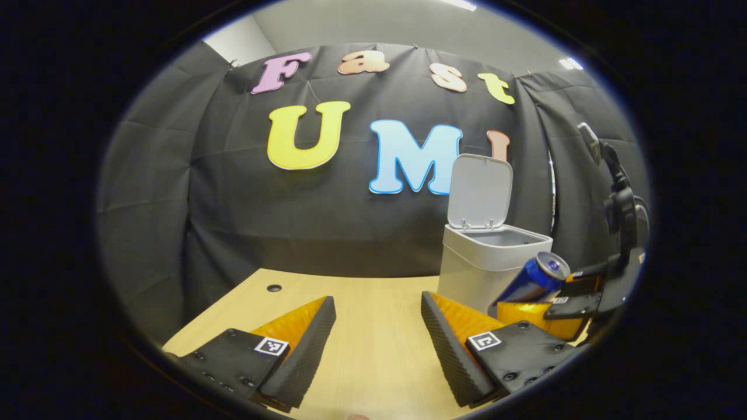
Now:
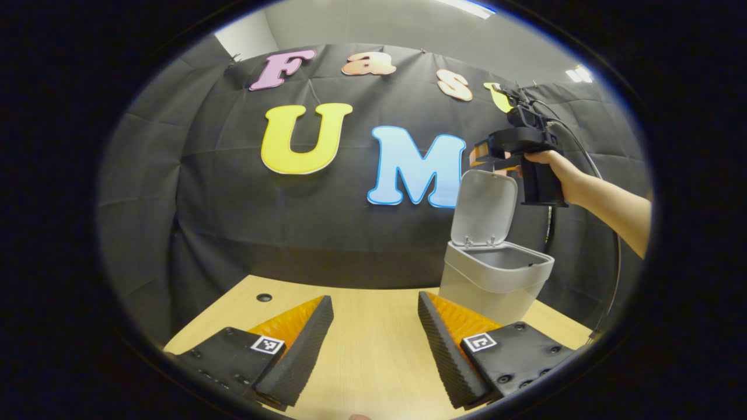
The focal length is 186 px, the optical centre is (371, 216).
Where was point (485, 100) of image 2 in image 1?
[480, 90]
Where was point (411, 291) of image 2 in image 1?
[415, 279]
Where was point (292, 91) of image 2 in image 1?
[292, 93]
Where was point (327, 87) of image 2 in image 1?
[325, 86]
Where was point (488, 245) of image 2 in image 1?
[486, 228]
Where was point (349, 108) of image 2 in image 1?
[347, 105]
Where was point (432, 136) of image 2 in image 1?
[428, 126]
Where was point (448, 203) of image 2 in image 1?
[447, 190]
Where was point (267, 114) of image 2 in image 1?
[270, 115]
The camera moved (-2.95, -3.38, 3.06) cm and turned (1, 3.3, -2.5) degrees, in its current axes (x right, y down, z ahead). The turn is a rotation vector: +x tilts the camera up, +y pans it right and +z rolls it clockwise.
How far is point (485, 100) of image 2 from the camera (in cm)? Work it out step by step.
Same point in image 1: (480, 90)
Lens distortion: too large to triangulate
Depth ≈ 71.9 cm
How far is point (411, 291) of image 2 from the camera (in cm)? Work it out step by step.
Same point in image 1: (415, 279)
Lens distortion: too large to triangulate
Depth ≈ 69.9 cm
